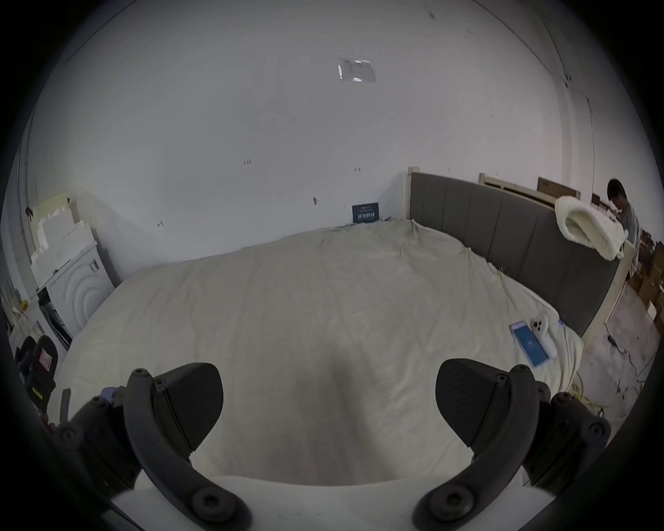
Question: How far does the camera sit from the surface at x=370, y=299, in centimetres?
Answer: Its depth is about 57.3 cm.

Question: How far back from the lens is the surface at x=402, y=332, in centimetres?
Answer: 45.6 cm, roughly.

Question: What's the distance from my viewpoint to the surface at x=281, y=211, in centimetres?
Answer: Its depth is about 107.6 cm.

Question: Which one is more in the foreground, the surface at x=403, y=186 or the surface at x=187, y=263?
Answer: It looks like the surface at x=187, y=263 is nearer.

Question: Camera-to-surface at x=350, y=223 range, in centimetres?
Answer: 121.4 cm from the camera.

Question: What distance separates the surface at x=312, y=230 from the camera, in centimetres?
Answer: Depth: 114.1 cm.

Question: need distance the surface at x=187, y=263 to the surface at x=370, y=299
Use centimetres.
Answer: The distance is about 106.7 cm.

